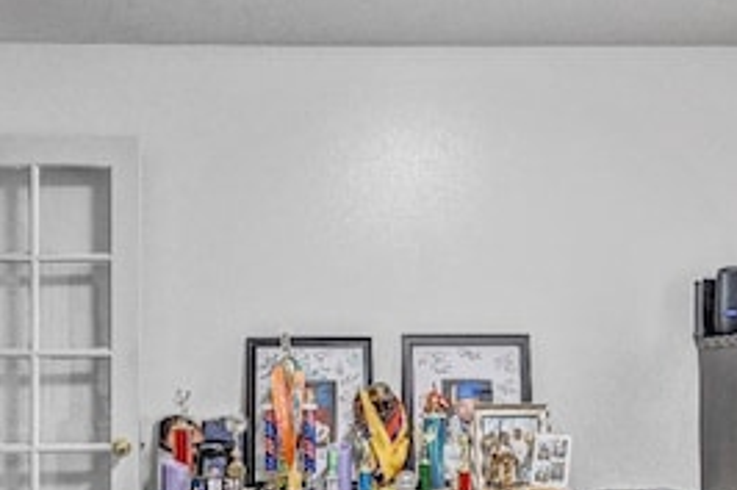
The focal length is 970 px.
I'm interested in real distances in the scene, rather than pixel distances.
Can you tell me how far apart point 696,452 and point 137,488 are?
7.38 ft

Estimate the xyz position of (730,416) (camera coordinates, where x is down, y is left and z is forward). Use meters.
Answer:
(0.65, -1.35, 3.61)

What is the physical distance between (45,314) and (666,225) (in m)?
2.52

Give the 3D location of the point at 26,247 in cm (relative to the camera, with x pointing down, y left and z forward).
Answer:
(2, 137, 389)

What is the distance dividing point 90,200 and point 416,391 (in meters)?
1.52

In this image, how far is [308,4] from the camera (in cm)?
360

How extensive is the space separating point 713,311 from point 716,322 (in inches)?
2.0

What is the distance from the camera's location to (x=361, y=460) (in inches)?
145

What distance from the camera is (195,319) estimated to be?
3919mm

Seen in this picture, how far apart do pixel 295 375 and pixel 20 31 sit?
1.70 m

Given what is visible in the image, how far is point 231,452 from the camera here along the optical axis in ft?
11.9

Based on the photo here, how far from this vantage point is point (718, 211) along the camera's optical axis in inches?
158

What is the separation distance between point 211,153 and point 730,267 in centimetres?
212

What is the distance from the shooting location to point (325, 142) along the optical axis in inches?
158

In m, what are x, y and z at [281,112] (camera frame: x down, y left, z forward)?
(-0.52, 0.35, 4.03)

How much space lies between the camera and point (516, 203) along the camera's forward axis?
4.01m

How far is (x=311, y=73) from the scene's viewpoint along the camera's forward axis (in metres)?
4.05
